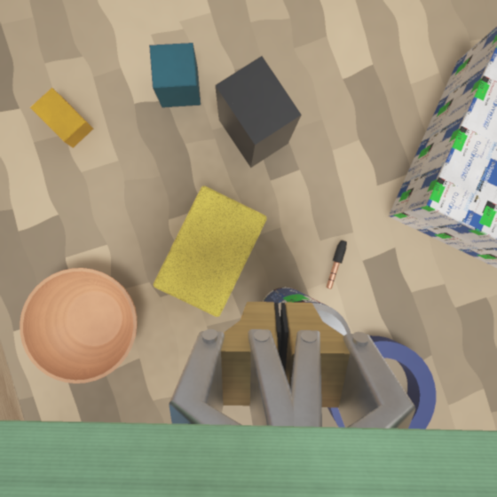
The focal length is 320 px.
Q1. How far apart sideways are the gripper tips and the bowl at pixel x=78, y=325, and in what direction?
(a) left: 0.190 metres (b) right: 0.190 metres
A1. (a) left: 0.190 metres

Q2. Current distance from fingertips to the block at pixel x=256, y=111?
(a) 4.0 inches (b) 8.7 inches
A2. (b) 8.7 inches

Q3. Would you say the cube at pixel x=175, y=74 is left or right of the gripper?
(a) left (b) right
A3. (a) left

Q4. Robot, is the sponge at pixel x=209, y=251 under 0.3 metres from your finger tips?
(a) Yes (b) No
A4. (a) Yes

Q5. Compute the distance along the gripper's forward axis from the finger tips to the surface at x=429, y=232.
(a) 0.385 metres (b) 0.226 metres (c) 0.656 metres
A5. (b) 0.226 metres

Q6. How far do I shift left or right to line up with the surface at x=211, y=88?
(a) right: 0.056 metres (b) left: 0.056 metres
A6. (b) left: 0.056 metres

